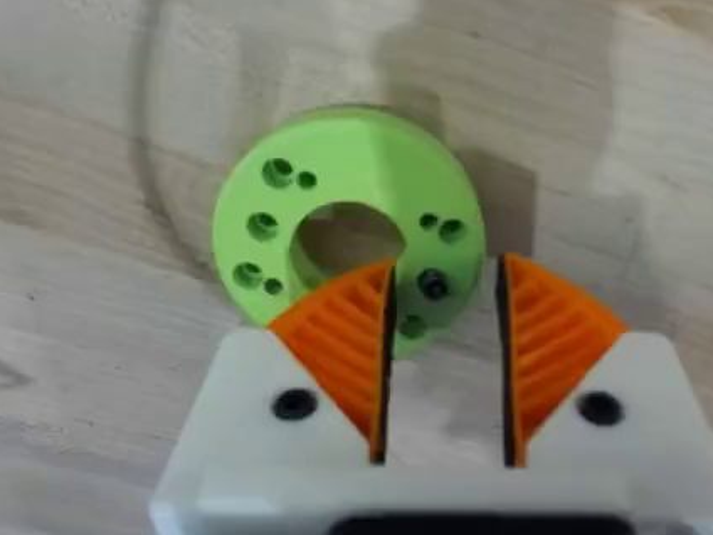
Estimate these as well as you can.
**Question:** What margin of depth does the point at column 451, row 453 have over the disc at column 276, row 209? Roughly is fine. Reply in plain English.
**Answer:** Depth-wise, the point at column 451, row 453 exceeds the disc at column 276, row 209 by 7 cm.

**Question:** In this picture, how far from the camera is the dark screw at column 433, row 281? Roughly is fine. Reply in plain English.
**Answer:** The camera is separated from the dark screw at column 433, row 281 by 21 cm.

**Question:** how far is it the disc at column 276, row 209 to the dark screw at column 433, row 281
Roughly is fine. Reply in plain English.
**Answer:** The dark screw at column 433, row 281 lies at a distance from the disc at column 276, row 209 of about 6 cm.

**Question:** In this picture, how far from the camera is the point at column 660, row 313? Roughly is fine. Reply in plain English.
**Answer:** The point at column 660, row 313 sits 22 cm from the camera.

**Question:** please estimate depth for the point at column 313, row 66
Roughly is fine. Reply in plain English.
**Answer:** By my estimate, the point at column 313, row 66 is 19 cm from the camera.

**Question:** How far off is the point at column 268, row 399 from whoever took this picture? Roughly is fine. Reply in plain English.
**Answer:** The point at column 268, row 399 is at a depth of 15 cm.

